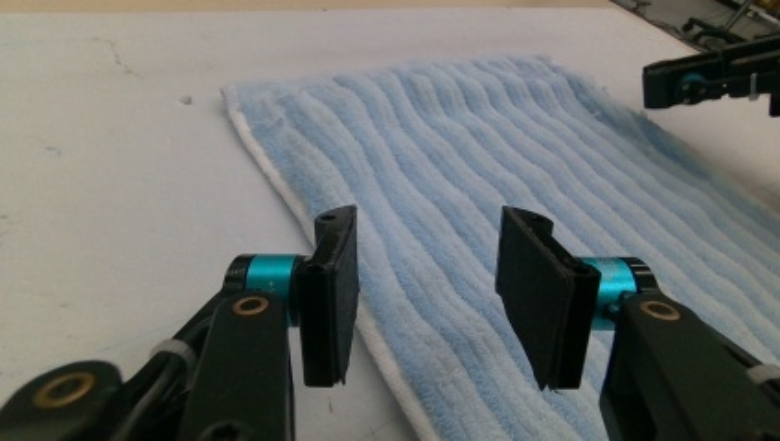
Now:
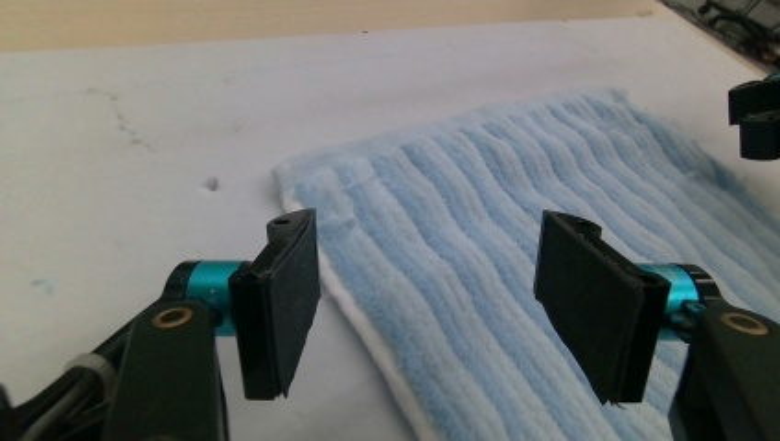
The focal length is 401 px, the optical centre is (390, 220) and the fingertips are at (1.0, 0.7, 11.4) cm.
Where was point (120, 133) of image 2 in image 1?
[116, 66]
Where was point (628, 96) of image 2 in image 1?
[551, 58]
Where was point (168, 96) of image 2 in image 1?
[155, 44]
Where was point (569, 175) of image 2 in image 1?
[480, 107]
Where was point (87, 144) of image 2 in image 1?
[90, 72]
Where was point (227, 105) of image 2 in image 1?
[200, 51]
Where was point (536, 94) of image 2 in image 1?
[468, 54]
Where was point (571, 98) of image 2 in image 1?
[496, 57]
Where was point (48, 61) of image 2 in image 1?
[62, 19]
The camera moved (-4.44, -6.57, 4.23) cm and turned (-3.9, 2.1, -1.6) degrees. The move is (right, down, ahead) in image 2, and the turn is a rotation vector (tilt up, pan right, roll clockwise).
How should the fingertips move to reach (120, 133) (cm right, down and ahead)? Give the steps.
In image 1: (116, 66)
Lens distortion: small
Corrected for the turn = (116, 66) rotated by (3.9, -2.1, 1.6) degrees = (90, 21)
Disparity in y = 21 - 133 = -112 px
Pixels from centre = 21 - 220 = -199 px
Depth = (focal length · move down - pixels from centre · move ahead) / disparity = (401 · (-6.57) - (-199) · 4.23) / (-112) = (-2634.57 - (-841.77)) / (-112) = -1792.8 / (-112) = 16.0 cm
Right of the camera = (x - centre x) · depth / focal length = (120 - 390) · 16.0 / 401 = -10.8 cm
Down from the camera = (y - centre y) · depth / focal length = (133 - 220) · 16.0 / 401 = -3.5 cm
From the fingertips = (right, down, depth) - fingertips = (-10.8, -3.5, 16.0) - (1.0, 0.7, 11.4) = (-11.8, -4.2, 4.6) cm
Would closing now pinch that exact spot? no
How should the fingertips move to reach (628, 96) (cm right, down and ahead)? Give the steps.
In image 1: (551, 58)
Lens distortion: small
Corrected for the turn = (551, 58) rotated by (3.9, -2.1, 1.6) degrees = (544, 32)
Disparity in x = 544 - 628 = -84 px
Pixels from centre = 544 - 390 = 154 px
Depth = (focal length · move right - pixels from centre · move ahead) / disparity = (401 · (-4.44) - 154 · 4.23) / (-84) = (-1780.44 - 651.42) / (-84) = -2431.86 / (-84) = 29.0 cm
Right of the camera ≈ 17.4 cm
Down from the camera ≈ -9.1 cm
From the fingertips = (right, down, depth) - fingertips = (17.4, -9.1, 29.0) - (1.0, 0.7, 11.4) = (16.4, -9.8, 17.6) cm
Would closing now pinch that exact spot? no
